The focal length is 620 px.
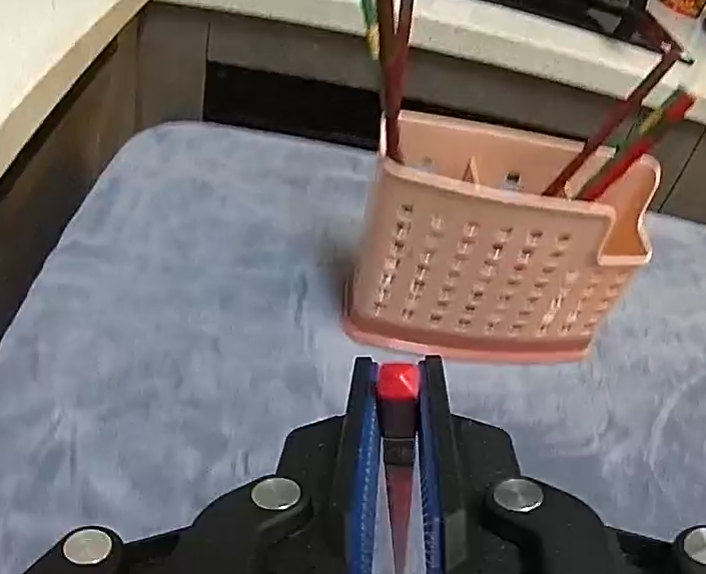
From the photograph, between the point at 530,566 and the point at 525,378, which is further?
the point at 525,378

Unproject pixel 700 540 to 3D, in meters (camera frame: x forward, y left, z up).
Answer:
(0.060, -0.040, -0.031)

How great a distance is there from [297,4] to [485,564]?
708 millimetres

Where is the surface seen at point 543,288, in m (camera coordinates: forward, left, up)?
(0.375, -0.119, -0.002)

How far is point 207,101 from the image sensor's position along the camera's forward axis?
797 mm

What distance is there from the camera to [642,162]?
1.200 ft

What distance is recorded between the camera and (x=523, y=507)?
0.074 m

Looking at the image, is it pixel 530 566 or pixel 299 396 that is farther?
pixel 299 396

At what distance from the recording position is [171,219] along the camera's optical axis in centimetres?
46.5

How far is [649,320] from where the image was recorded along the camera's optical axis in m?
0.476

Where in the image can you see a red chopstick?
(399, 388)

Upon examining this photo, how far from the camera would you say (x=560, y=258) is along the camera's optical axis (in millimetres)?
355

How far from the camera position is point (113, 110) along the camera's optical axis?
0.688 m

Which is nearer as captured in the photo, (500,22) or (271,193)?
(271,193)

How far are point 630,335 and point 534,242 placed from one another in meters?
0.178

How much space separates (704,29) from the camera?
0.974 metres

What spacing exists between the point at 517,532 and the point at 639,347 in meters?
0.433

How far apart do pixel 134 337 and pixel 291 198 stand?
0.607ft

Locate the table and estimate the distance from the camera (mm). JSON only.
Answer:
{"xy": [156, 366], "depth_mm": 375}

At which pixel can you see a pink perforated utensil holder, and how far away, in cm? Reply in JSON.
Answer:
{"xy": [477, 275], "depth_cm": 36.6}
